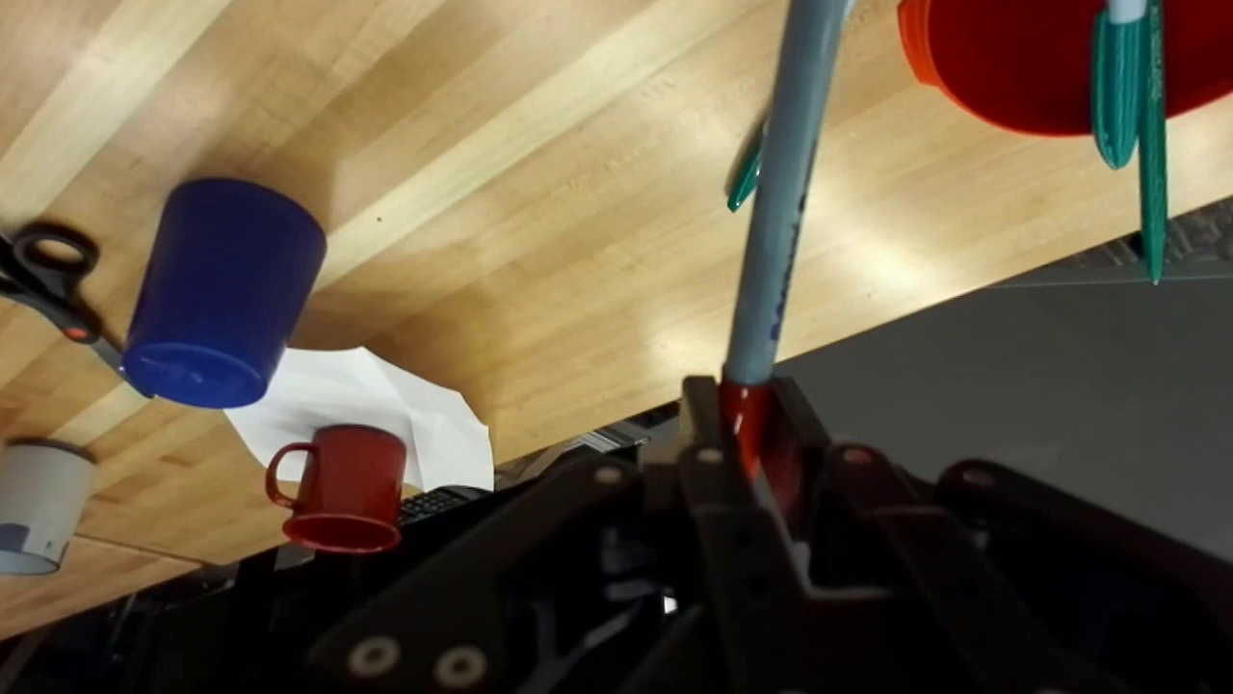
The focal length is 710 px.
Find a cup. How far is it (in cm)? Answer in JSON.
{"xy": [344, 507], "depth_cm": 54.3}
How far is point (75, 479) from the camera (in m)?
0.621
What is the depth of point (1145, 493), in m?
1.472
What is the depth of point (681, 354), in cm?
49.9
